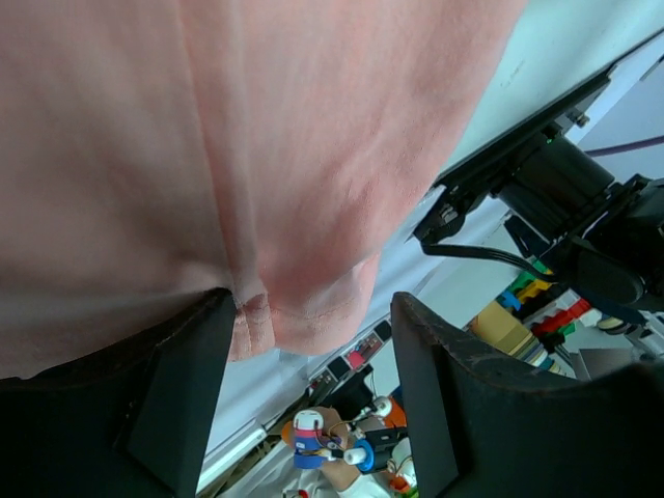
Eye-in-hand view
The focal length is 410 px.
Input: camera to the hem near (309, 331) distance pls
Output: About 20.4 cm.
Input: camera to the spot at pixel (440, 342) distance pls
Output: About 9.3 cm.
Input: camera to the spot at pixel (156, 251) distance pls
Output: About 10.9 cm.
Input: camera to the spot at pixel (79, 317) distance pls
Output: About 11.1 cm.
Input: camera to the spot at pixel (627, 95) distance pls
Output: About 48.9 cm.
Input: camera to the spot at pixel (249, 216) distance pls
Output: About 12.2 cm.
